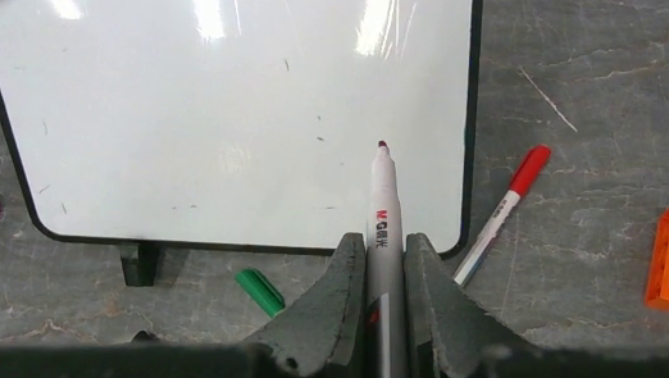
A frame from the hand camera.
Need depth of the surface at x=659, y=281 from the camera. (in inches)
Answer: That's 12.6 in.
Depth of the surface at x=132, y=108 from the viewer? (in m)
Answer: It's about 0.350 m away.
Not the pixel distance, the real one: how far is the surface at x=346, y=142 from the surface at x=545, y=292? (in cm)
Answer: Somewhere around 16.5 cm.
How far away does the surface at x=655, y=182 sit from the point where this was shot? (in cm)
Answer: Maybe 36.5 cm.
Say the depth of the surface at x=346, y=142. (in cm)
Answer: It's 33.3 cm away.
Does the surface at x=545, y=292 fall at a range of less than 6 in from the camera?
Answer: Nope
